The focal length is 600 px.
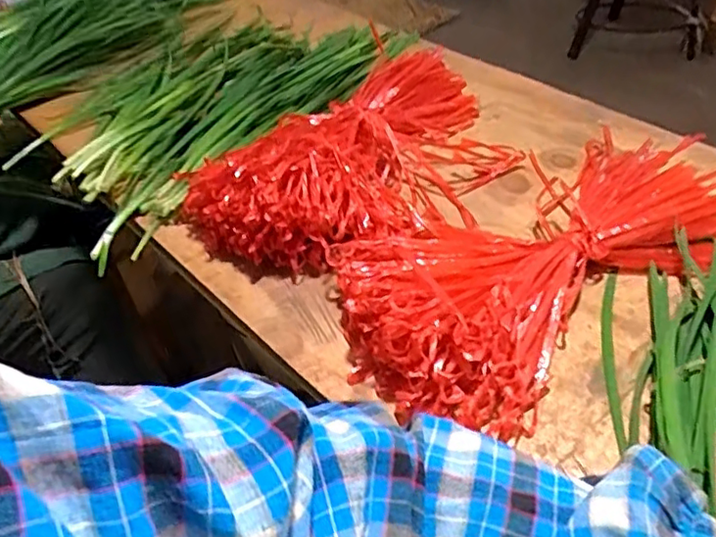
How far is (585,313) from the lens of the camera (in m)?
0.458

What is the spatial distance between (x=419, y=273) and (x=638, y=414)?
0.174 meters

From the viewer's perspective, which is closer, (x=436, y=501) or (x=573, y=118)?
(x=436, y=501)

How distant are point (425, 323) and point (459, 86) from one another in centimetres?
36.4

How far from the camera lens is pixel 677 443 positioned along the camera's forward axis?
13.82 inches

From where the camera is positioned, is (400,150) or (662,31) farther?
(662,31)

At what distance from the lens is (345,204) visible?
1.597 feet

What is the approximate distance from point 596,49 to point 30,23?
177.8 centimetres

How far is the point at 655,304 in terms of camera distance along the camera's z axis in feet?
1.484

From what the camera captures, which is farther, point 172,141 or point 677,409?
point 172,141

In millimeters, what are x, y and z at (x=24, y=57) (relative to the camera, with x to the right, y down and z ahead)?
(-431, -273, 777)

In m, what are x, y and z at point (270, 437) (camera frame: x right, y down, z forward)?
(-0.032, 0.062, 0.217)

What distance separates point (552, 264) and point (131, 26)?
0.742 meters

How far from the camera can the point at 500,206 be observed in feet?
1.843

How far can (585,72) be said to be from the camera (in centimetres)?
197.1

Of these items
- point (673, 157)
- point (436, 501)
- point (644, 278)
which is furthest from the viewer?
point (673, 157)

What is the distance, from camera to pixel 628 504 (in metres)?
0.248

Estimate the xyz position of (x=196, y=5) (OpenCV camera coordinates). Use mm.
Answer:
(-264, -429, 976)

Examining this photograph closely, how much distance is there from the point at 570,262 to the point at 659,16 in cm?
184.8

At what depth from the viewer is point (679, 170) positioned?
50.7 cm

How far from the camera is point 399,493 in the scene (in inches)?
10.43

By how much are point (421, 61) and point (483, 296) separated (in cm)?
34.4

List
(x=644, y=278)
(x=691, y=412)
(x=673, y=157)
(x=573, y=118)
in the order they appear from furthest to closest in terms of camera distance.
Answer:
(x=573, y=118) > (x=673, y=157) > (x=644, y=278) > (x=691, y=412)
